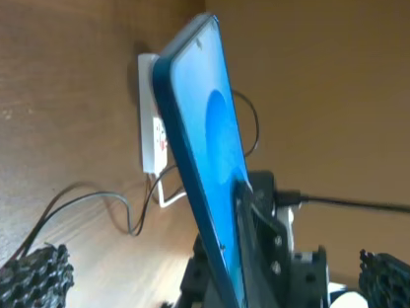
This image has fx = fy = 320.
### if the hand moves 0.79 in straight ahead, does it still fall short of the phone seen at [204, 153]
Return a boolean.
True

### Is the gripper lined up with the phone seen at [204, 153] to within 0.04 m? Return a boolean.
True

